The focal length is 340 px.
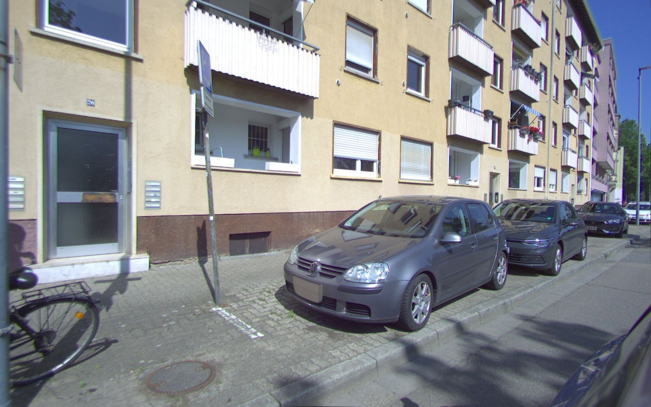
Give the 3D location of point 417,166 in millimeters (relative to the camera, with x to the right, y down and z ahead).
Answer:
(3253, -1082, 11367)

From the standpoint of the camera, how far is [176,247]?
619cm

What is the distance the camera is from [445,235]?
403 centimetres

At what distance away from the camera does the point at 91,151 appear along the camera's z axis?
18.2 ft

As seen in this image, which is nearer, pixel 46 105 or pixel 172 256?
pixel 46 105

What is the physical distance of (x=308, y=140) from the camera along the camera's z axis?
8151 mm

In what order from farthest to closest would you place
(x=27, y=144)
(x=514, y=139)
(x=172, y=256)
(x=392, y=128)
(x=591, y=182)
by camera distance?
(x=591, y=182) > (x=514, y=139) > (x=392, y=128) > (x=172, y=256) > (x=27, y=144)

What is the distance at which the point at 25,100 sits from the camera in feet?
15.7

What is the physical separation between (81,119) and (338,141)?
557 centimetres

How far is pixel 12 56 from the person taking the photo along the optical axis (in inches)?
85.3

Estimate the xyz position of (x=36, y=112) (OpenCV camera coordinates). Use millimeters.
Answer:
(-4132, -1220, 4876)

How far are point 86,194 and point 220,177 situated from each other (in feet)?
7.26

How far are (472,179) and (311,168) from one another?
8450 millimetres

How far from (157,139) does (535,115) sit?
1944 centimetres

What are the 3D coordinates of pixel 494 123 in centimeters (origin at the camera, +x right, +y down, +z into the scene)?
(838, -354, 1623)

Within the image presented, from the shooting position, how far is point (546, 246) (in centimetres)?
645

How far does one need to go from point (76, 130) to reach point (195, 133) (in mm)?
1832

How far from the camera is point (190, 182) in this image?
250 inches

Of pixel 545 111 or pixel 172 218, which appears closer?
pixel 172 218

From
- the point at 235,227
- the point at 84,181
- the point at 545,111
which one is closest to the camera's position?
the point at 84,181

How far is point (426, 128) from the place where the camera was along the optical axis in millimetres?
11449

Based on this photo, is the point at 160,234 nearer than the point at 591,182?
Yes

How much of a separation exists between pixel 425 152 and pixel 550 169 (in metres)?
13.1
